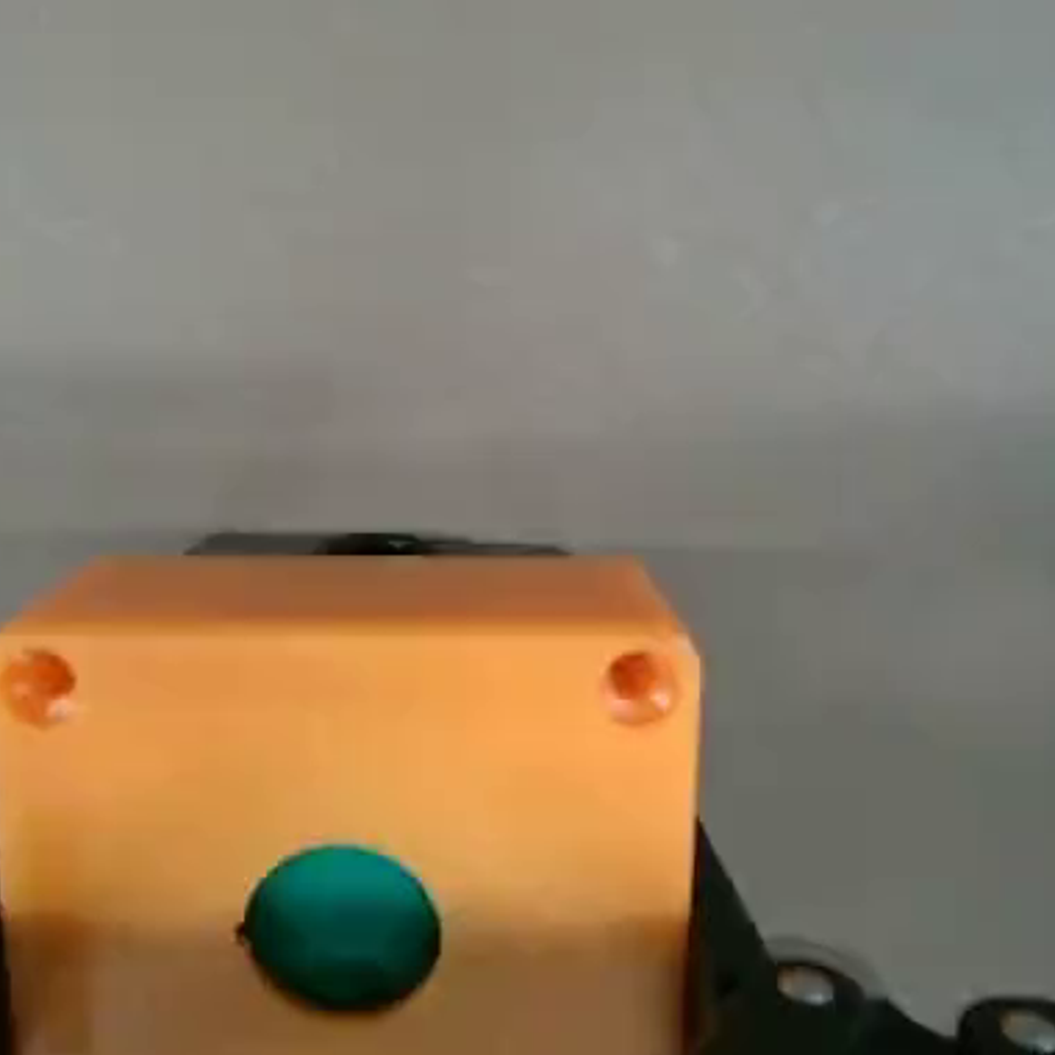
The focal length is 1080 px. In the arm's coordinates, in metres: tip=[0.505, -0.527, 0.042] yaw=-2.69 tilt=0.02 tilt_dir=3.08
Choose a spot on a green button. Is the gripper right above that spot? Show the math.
Green button: at (340, 928)
Going straight down, the gripper lands at: (369, 842)
Error right in the image ≈ -0.001 m
Error up in the image ≈ 0.007 m (as if seen from straight overhead; perspective puts the point's pixel below the landing spot)
Image right, in the arm's axes = (cos(yaw), sin(yaw)) = (cos(-2.69), sin(-2.69)) = (-0.900, -0.436)
Image up, in the arm's axes = (-sin(yaw), cos(yaw)) = (0.436, -0.900)
Move = error right × image right + error up × image up = -0.001 × (-0.900, -0.436) + 0.007 × (0.436, -0.900) = (0.004, -0.006) m
Target = tip + move = (0.505, -0.527) + (0.004, -0.006) = (0.509, -0.533) m
Length of the move = √(0.004² + (-0.006)²) = 0.007 m
Lined up (within 0.02 m)? 0.007 < 0.02, so yes
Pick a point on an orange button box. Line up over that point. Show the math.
Orange button box: at (340, 823)
Going straight down, the gripper lands at: (369, 842)
Error right in the image ≈ 0.000 m
Error up in the image ≈ 0.020 m
Image right, in the arm's axes = (cos(yaw), sin(yaw)) = (cos(-2.69), sin(-2.69)) = (-0.900, -0.436)
Image up, in the arm's axes = (-sin(yaw), cos(yaw)) = (0.436, -0.900)
Move = error right × image right + error up × image up = 0.000 × (-0.900, -0.436) + 0.020 × (0.436, -0.900) = (0.009, -0.018) m
Target = tip + move = (0.505, -0.527) + (0.009, -0.018) = (0.514, -0.545) m
Length of the move = √(0.009² + (-0.018)²) = 0.02012 m
Lined up already (within 0.02 m)? 0.02012 ≥ 0.02, so no
